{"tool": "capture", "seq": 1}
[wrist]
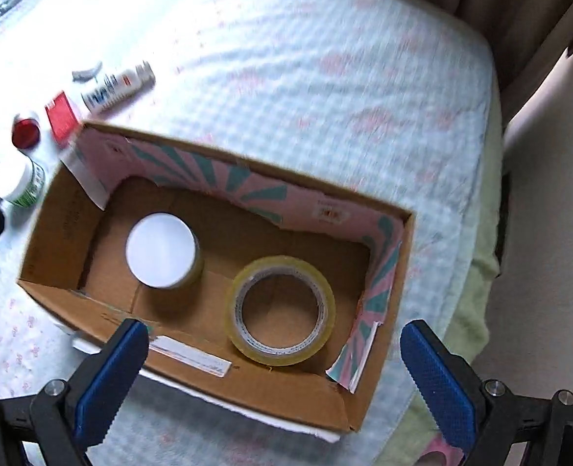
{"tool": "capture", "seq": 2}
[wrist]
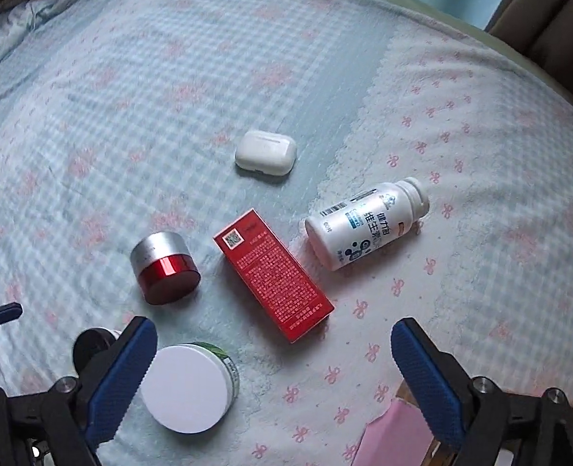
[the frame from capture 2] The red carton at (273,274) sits 22.4 cm from the camera.
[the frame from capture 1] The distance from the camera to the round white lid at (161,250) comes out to 25.8 cm.
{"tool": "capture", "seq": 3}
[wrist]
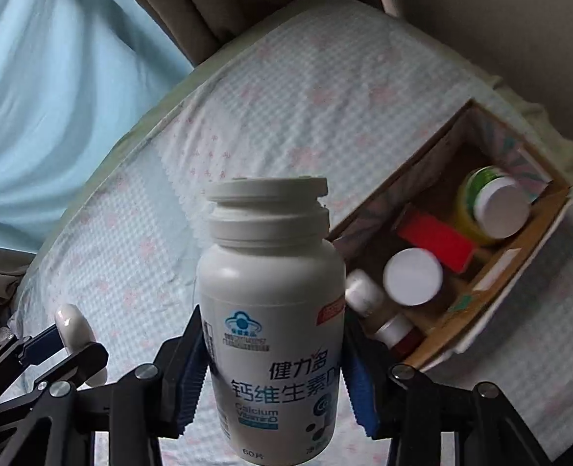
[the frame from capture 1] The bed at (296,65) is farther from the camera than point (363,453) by 12.3 cm.
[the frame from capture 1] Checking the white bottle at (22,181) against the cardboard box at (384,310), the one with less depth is the cardboard box.
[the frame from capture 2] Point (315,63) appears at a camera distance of 33.8 cm.
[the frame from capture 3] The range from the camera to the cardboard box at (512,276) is 23.6 cm.
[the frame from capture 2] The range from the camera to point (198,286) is 25.9 cm.
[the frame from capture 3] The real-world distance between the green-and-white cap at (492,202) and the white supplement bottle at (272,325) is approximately 30.4 cm.
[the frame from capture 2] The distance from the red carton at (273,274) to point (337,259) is 5.0 cm.
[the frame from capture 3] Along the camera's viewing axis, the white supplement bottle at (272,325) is 7.2 cm out.
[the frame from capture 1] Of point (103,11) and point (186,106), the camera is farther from point (103,11).
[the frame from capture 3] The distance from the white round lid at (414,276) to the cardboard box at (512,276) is 12.0 cm.
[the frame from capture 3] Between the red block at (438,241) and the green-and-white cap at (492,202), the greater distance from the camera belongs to the red block.
